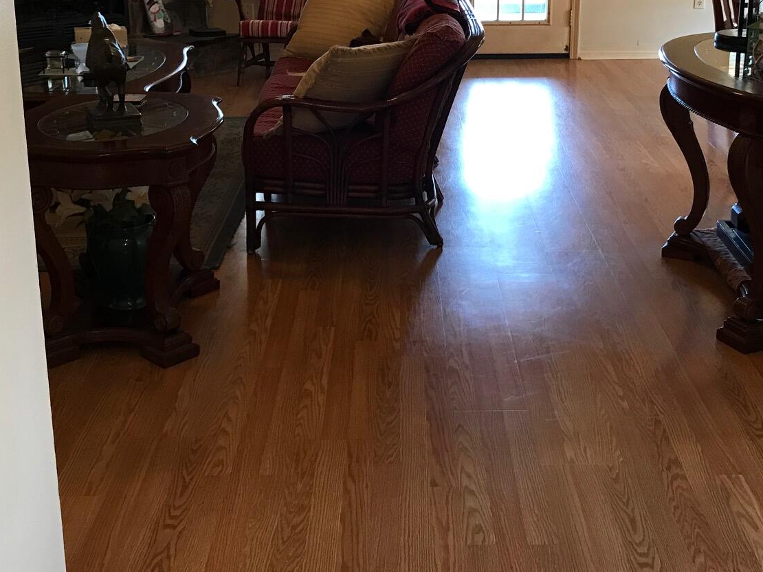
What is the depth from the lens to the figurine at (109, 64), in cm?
322.5
